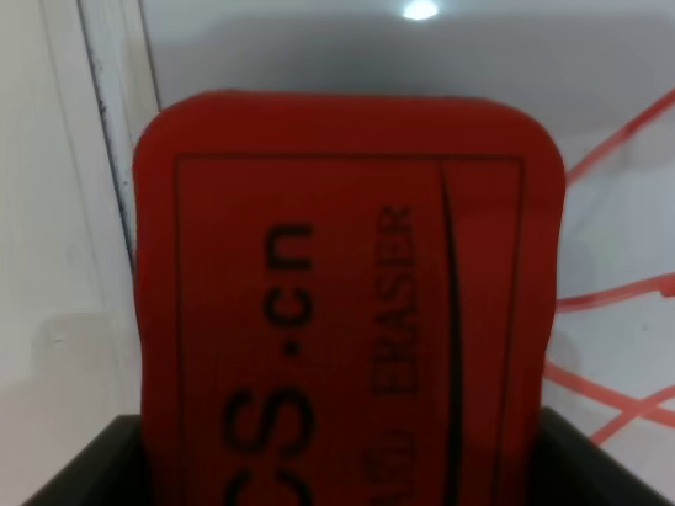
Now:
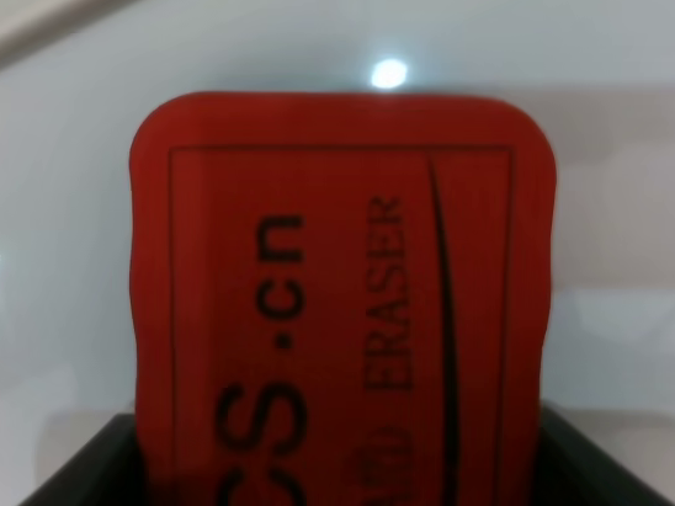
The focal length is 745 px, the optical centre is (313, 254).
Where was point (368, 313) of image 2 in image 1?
moved
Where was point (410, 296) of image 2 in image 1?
moved
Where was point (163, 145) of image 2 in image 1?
moved
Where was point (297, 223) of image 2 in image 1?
moved
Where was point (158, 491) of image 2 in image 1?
moved
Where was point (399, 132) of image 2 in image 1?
moved
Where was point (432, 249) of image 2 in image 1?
moved
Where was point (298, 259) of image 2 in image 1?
moved
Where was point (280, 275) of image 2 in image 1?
moved
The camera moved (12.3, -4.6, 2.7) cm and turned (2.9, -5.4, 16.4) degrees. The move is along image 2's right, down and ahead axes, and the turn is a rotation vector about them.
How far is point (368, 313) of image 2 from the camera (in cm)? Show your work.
Same point in image 1: it moved, so can't triangulate
Depth by eye ≈ 9.1 cm
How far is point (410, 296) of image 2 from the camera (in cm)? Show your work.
Same point in image 1: it moved, so can't triangulate
Depth by eye ≈ 9.1 cm
